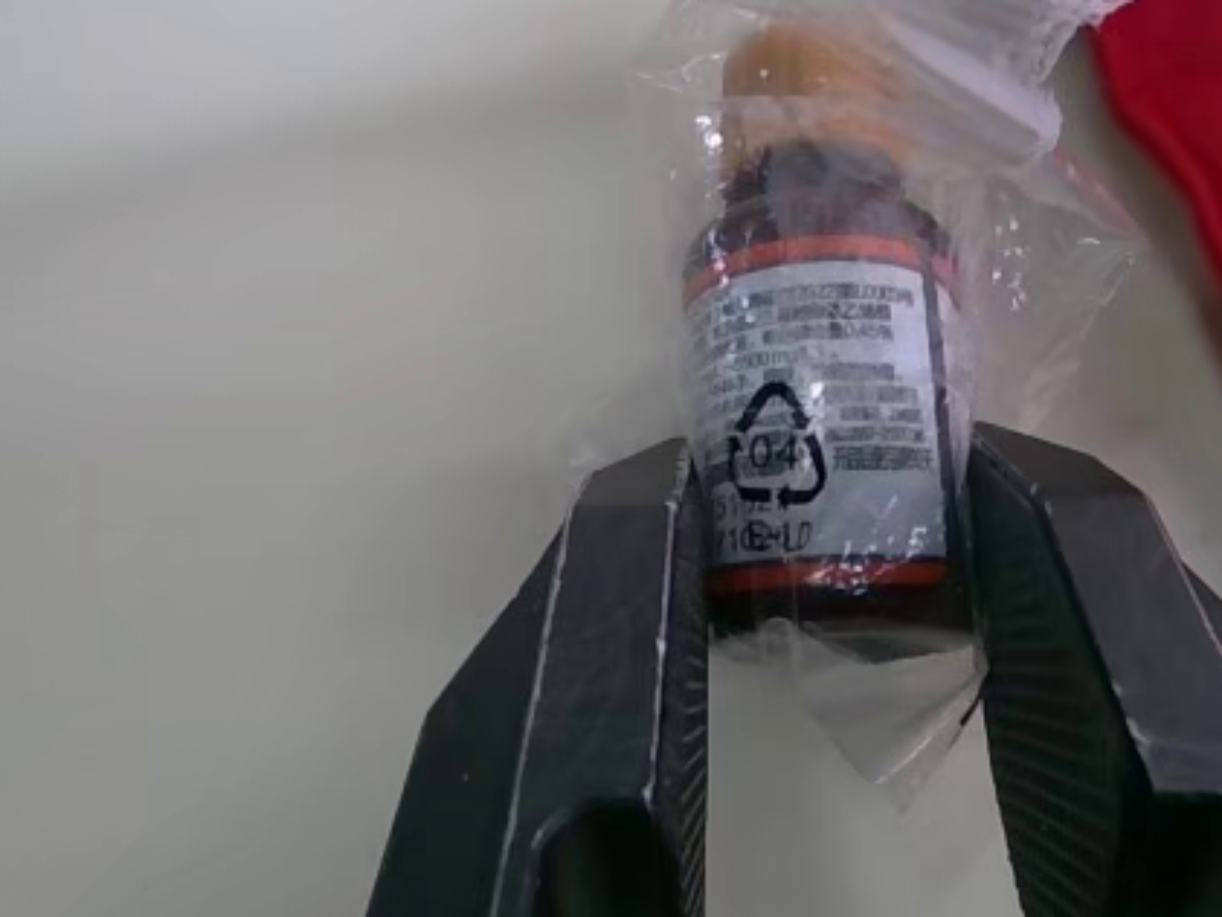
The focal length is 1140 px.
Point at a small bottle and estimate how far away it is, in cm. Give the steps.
Pixel: (825, 326)
Edges: (691, 348), (960, 332)
Size in the image = sqrt((960 - 691)**2 + (348 - 332)**2) = 269 px
Physical size ~ 2.2 cm
Distance = focal length * physical size / size in the image = 1140 * 2.2 / 269 = 9.3 cm
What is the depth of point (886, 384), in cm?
8.9
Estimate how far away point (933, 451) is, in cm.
8.9
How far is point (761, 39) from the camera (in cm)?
10.5
